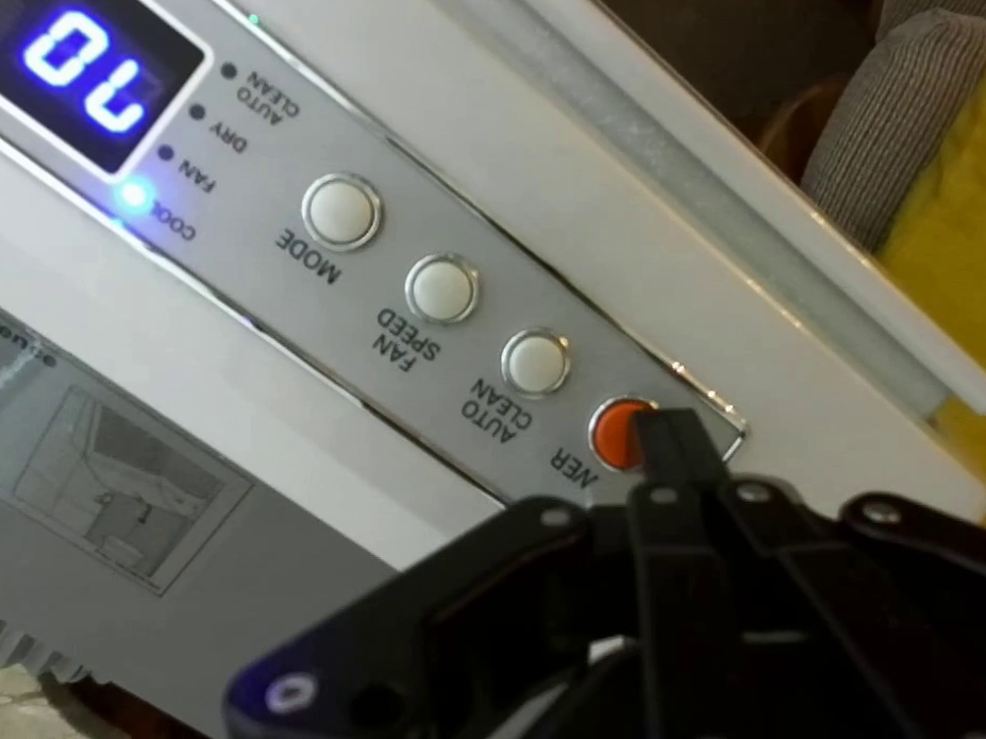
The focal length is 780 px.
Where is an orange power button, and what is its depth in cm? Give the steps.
Pixel: (616, 434)
Endpoints: (608, 466), (627, 396)
Apparent size = sqrt((627 - 608)^2 + (466 - 396)^2) = 73 px
Physical size: about 1.6 cm
Distance from the camera = focal length * physical size / apparent size = 780 * 1.6 / 73 = 17.1 cm
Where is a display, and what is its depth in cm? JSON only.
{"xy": [65, 65], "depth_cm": 14.6}
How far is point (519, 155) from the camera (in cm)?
16.2
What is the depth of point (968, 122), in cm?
45.6
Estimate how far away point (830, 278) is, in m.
0.19
